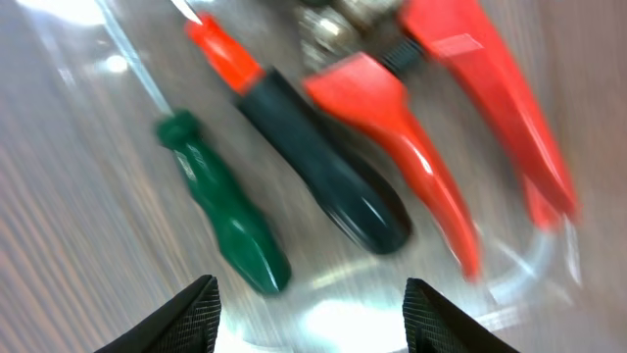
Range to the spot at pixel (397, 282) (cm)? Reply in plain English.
Its depth is about 13.5 cm.
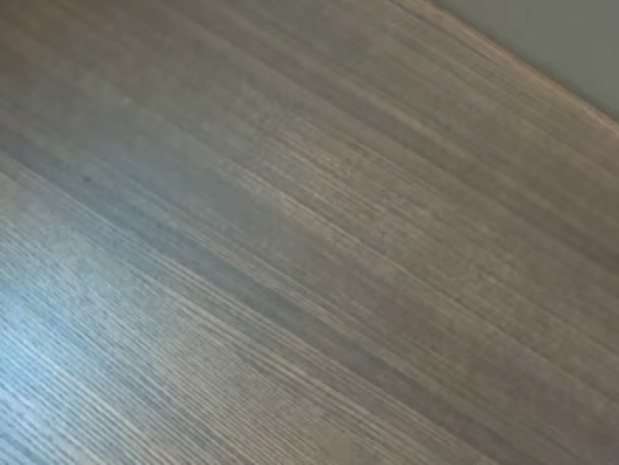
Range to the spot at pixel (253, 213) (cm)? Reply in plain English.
Its depth is about 39.2 cm.
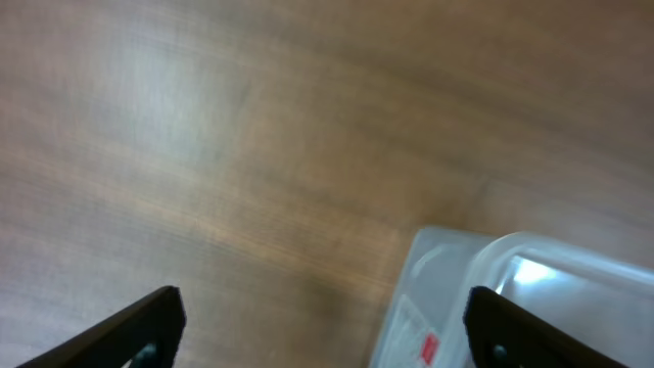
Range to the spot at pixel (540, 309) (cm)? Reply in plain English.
Its depth is about 22.4 cm.
